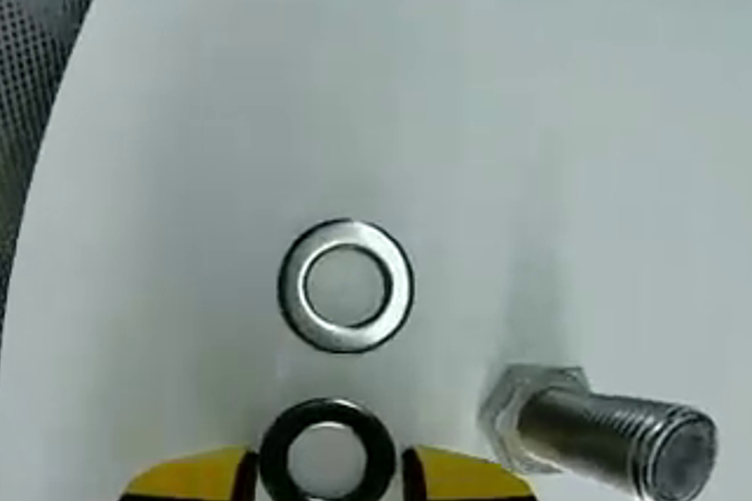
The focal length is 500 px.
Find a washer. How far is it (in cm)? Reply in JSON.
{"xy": [331, 237], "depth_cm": 13.5}
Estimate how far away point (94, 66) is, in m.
0.15
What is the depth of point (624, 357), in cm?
12.5
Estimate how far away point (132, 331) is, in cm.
13.2
